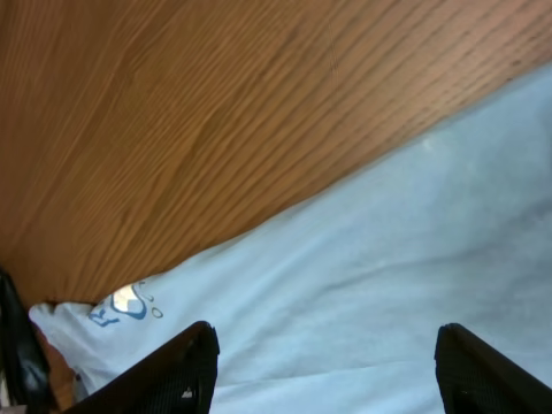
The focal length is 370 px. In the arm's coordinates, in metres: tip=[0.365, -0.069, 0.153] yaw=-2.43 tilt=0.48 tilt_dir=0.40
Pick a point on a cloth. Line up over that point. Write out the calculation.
Cloth: pixel (493, 231)
Where the gripper would land: (440, 197)
Gap right in the picture: about 0.034 m
Gap up in the picture: about -0.017 m
Picture right, in the arm's axes = (cos(yaw), sin(yaw)) = (cos(-2.43), sin(-2.43)) = (-0.757, -0.653)
Picture up, in the arm's axes = (-sin(yaw), cos(yaw)) = (0.653, -0.757)
Move = gap right * picture right + gap up * picture up = 0.034 * (-0.757, -0.653) + (-0.017) * (0.653, -0.757) = (-0.037, -0.009) m
New position = tip + move = (0.365, -0.069) + (-0.037, -0.009) = (0.328, -0.078) m
Length of the move = sqrt((-0.037)^2 + (-0.009)^2) = 0.038 m
Lined up to begin with (within 0.02 m)? 0.038 >= 0.02, so no
